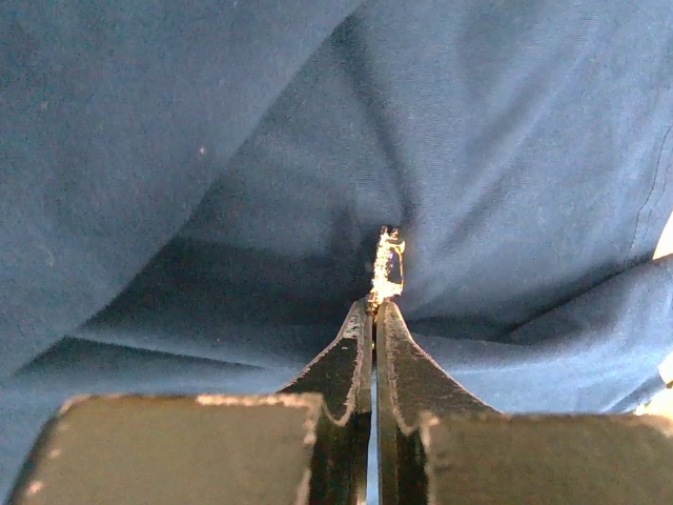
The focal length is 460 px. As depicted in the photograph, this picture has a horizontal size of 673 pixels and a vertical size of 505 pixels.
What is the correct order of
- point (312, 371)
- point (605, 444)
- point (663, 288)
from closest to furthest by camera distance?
point (605, 444)
point (312, 371)
point (663, 288)

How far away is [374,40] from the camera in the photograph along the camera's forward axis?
0.404 feet

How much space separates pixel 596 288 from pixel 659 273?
0.035m

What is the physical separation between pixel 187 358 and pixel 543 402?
0.180 metres

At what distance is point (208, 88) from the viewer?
0.116 meters

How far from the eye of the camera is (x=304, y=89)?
0.128 meters

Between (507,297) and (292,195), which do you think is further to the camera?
(507,297)

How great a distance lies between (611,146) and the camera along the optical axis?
0.167 meters

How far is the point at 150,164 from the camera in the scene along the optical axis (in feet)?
0.393

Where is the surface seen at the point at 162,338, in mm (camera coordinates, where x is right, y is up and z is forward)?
(-53, -26, 144)

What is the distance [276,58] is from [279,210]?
45 mm

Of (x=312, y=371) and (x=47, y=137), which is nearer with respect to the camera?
(x=312, y=371)

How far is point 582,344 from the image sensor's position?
20.1 cm

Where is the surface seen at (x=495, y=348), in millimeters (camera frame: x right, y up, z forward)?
(69, -42, 190)

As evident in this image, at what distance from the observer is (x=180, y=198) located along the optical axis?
12.6 cm

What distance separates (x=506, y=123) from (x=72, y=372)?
0.160 metres

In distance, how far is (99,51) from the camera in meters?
0.108
